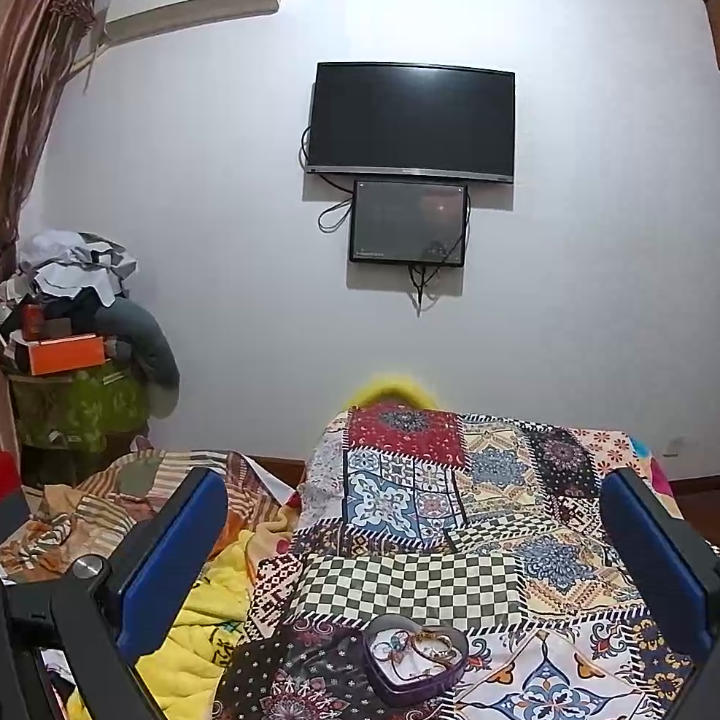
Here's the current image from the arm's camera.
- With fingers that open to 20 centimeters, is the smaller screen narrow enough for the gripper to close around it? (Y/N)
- N
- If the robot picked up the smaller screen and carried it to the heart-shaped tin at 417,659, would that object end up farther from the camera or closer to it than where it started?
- closer
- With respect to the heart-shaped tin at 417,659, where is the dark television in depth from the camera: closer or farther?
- farther
